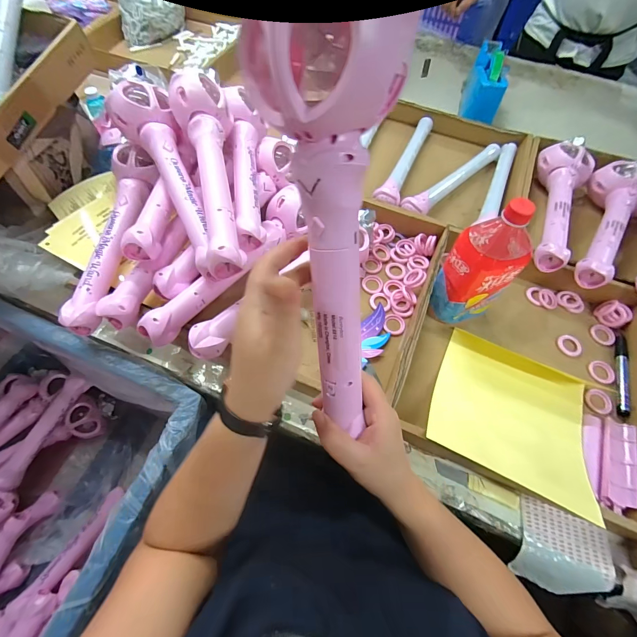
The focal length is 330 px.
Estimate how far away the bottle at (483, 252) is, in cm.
47.7
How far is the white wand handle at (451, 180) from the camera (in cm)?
68.8
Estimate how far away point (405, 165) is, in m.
0.69
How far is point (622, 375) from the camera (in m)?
0.52
